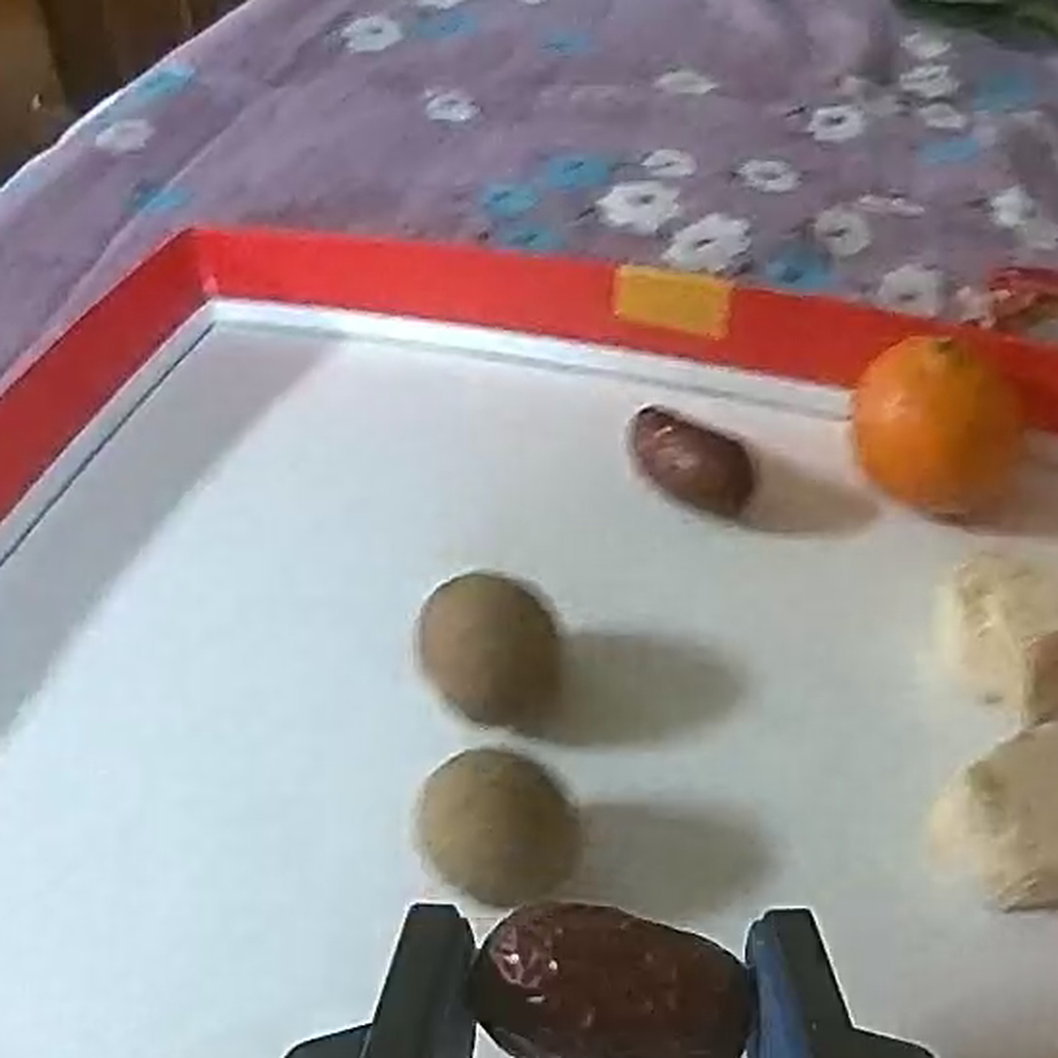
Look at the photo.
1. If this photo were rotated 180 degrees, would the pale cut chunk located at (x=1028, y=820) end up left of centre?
Yes
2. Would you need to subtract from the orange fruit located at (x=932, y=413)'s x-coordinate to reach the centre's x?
Yes
